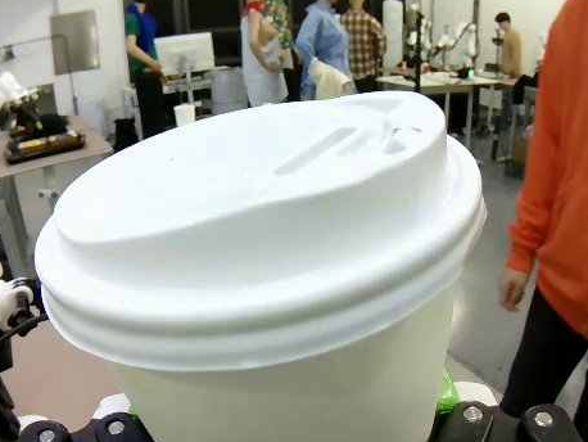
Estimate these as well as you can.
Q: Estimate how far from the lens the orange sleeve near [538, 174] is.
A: Maybe 2.6 feet.
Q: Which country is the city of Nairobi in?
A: Kenya
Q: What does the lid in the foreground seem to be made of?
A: It seems to be made of plastic.
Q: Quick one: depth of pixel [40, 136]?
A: 6.8 feet from the camera.
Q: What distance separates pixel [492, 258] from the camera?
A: It's roughly 9.2 feet from the lens.
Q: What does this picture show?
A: It shows a close-up of a lidded white cup held by a gripper, with people and worktables in the room behind it.
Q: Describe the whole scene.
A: A white cup with a lid fills the middle of the view, with parts of a dark gripper at the bottom edge. Behind it is a bright room with a grey floor, where several people stand near worktables and equipment. Someone in an orange top and dark trousers is on the right.
